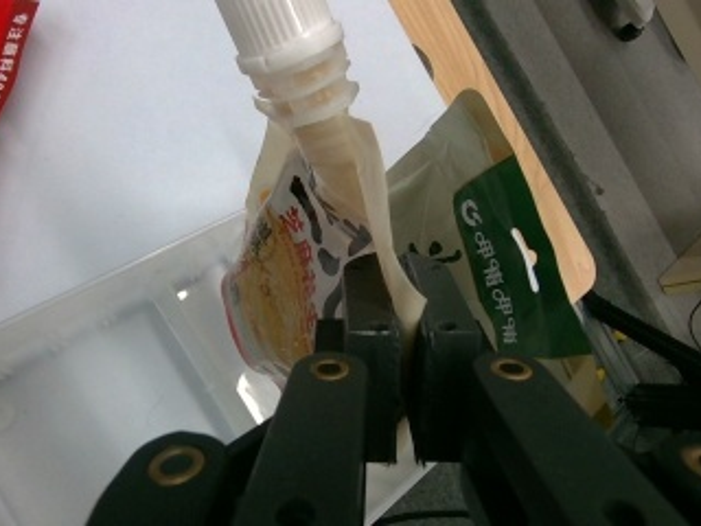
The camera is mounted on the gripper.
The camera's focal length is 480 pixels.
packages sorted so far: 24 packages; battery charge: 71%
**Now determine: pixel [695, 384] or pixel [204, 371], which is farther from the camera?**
Pixel [695, 384].

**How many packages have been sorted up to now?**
24 packages

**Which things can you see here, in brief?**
Spouted pouch, green packet, red packet, clear plastic tray, black gripper, table

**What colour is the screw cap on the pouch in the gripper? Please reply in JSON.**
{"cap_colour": "white"}

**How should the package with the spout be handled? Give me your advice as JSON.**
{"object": "spouted pouch", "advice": ["grip it firmly but gently", "avoid squeezing it hard", "keep the cap closed and pointing up"]}

